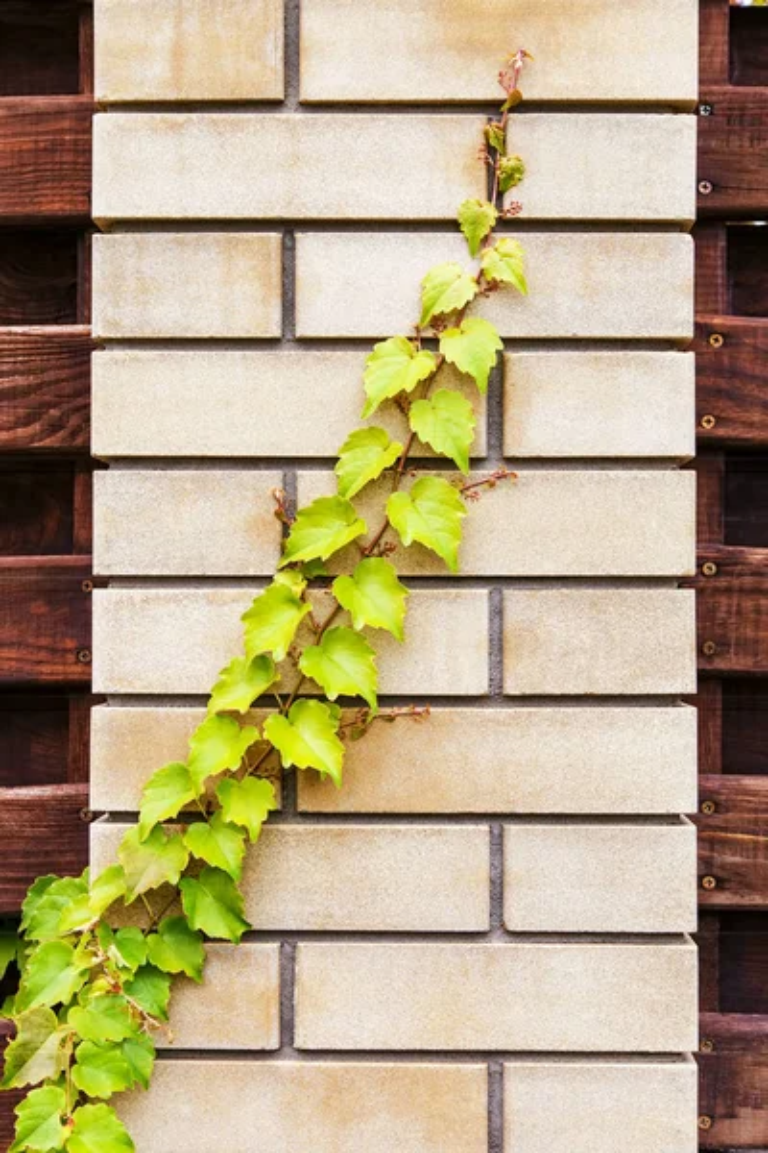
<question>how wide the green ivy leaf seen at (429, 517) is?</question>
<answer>0.06 m</answer>
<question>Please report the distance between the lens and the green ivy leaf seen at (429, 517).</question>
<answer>0.96 m</answer>
